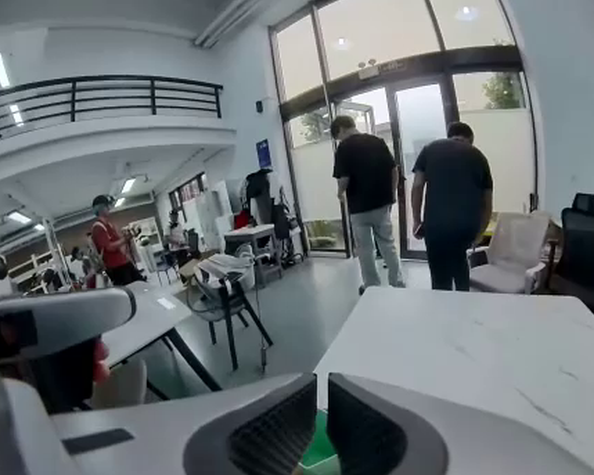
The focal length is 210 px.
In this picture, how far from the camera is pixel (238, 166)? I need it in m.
Approximately 4.078 m.
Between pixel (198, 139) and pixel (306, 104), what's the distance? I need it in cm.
Estimated: 192.3 cm.
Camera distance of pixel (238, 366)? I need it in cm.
138.7 cm.
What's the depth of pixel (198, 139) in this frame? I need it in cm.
The camera is 350.3 cm from pixel (198, 139).
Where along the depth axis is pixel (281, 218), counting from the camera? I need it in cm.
I'd say 323.3 cm.
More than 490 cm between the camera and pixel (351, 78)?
no
